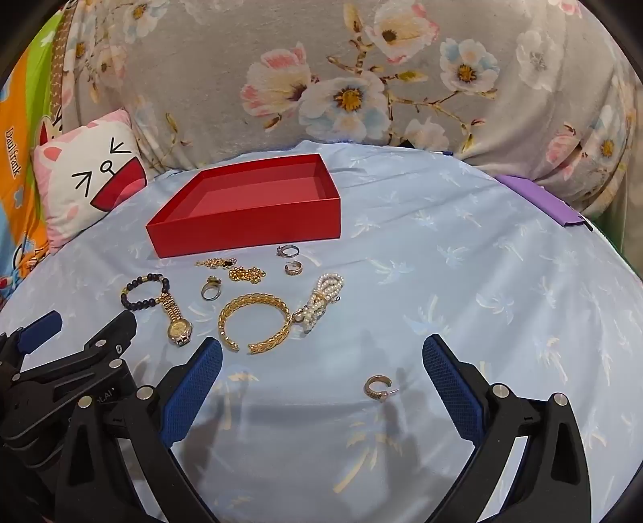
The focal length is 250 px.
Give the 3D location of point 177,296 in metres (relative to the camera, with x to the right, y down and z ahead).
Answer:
(-0.146, 0.026, 0.219)

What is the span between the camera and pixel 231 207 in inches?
14.96

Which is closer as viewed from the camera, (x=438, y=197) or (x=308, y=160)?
(x=438, y=197)

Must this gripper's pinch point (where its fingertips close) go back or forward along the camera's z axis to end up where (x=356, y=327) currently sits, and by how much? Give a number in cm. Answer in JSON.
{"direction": "forward", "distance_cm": 5.7}

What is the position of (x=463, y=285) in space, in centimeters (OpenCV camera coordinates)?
(13.5, 1.5, 21.3)

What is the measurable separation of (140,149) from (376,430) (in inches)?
34.72

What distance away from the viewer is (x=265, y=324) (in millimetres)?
191

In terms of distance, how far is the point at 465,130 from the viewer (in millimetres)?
498

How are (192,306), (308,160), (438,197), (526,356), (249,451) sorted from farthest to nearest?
(308,160) → (438,197) → (192,306) → (526,356) → (249,451)

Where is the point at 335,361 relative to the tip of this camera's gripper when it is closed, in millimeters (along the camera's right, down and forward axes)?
(7, 25, 34)

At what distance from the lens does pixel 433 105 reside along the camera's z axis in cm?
47.0

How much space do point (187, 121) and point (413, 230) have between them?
2.059 feet

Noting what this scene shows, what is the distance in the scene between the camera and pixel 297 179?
46.2cm

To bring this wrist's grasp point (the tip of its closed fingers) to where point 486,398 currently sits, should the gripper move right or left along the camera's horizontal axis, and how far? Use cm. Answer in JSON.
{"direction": "right", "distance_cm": 5.4}

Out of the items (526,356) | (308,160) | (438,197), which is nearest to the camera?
(526,356)

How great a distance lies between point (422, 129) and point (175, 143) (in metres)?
0.675

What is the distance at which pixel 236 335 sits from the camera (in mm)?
182

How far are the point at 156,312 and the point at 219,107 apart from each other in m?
0.547

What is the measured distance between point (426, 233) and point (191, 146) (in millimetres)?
642

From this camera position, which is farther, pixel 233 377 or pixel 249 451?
pixel 233 377

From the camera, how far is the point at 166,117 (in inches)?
19.16

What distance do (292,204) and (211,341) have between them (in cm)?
18.5

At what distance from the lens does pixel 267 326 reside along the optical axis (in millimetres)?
190

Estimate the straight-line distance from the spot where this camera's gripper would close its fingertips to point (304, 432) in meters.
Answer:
0.059

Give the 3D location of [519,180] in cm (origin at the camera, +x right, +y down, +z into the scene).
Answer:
(54.1, -24.9, 49.2)

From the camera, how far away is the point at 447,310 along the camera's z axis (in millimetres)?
191

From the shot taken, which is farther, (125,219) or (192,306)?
(125,219)
